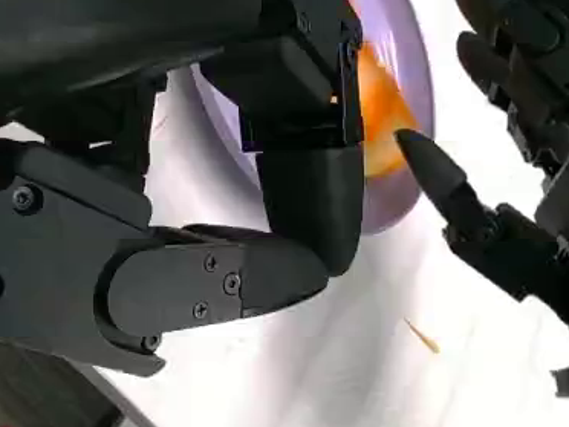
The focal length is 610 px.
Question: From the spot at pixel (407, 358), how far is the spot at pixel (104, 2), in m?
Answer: I get 0.340 m.

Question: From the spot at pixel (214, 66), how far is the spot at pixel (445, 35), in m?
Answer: I get 0.392 m.

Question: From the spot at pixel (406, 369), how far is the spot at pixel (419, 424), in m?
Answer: I get 0.035 m.

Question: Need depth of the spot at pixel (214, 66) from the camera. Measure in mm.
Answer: That's 125 mm.

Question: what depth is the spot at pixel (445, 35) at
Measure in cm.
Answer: 47.3 cm or so.

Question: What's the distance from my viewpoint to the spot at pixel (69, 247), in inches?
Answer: Close to 3.5 in.

